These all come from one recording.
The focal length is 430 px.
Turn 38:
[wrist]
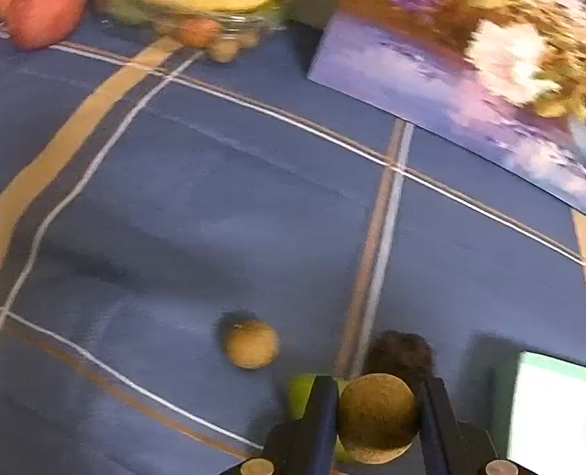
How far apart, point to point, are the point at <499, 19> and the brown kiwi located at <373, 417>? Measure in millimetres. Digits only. 319
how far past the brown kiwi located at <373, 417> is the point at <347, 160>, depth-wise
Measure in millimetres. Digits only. 206
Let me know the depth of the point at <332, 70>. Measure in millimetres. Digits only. 351
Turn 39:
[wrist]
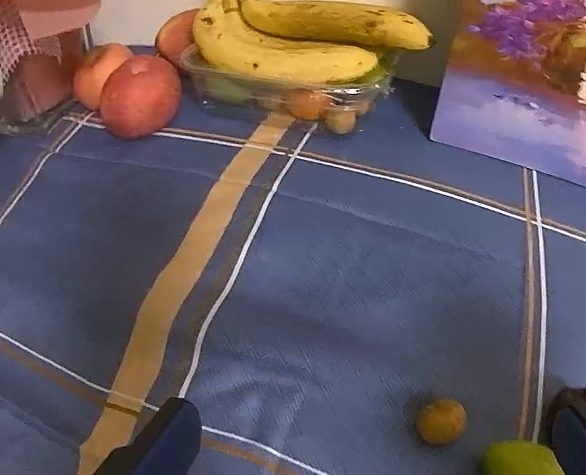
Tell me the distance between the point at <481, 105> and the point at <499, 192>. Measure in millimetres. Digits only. 75
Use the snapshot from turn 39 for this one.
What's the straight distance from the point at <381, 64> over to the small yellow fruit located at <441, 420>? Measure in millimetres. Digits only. 280
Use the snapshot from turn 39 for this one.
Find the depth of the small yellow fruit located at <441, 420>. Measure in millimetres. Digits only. 190
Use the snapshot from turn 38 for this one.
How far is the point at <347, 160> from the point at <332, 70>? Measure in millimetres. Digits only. 97
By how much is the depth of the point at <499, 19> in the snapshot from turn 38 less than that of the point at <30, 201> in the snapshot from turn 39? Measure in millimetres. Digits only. 43
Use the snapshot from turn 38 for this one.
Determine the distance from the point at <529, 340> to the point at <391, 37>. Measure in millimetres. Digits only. 262
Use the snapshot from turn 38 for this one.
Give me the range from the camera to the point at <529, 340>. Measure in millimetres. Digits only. 260
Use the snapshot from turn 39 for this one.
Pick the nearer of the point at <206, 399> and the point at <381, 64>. point at <206, 399>
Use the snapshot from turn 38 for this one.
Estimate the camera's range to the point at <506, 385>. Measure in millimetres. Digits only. 224
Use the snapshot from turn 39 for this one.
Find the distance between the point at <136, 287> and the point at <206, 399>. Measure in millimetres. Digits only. 90
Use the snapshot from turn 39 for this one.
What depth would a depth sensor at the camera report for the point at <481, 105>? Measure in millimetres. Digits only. 320
